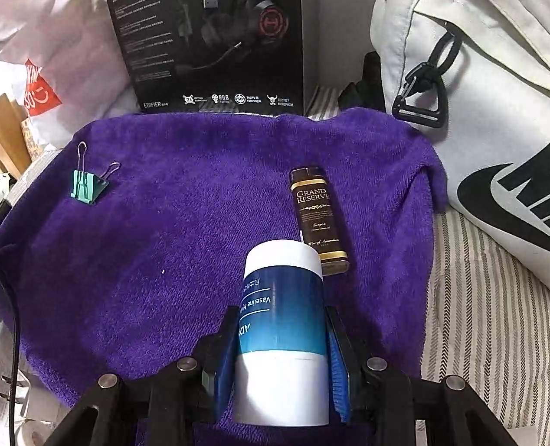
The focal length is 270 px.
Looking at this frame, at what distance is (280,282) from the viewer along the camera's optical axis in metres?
0.101

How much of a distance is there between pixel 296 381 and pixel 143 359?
8.8 cm

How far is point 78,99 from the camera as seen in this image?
23.2 centimetres

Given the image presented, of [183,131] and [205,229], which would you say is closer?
[205,229]

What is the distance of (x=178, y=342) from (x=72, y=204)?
18.4cm

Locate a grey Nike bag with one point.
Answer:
(505,133)

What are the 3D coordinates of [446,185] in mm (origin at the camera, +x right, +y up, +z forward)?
(110, 27, 146)

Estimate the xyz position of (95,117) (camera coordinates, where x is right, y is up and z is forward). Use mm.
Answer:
(-231, 142, 269)

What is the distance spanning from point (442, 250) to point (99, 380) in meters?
0.188

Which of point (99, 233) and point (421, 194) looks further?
point (99, 233)

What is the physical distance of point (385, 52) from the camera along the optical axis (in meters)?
0.145

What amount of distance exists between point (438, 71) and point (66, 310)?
0.889 ft

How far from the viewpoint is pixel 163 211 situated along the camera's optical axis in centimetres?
17.9

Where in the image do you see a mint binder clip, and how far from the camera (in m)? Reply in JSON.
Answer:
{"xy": [85, 186], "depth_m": 0.193}

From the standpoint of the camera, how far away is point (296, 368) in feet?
0.259

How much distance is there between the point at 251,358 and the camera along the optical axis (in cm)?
8.4

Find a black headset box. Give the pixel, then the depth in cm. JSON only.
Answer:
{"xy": [211, 33], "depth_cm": 19.8}

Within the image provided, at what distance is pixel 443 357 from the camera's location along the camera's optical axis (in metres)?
0.106

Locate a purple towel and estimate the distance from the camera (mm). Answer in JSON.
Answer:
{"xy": [189, 233], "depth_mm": 164}

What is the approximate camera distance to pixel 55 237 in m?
0.177

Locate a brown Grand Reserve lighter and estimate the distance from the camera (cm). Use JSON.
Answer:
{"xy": [317, 220], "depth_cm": 15.0}

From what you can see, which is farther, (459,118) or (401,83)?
(401,83)
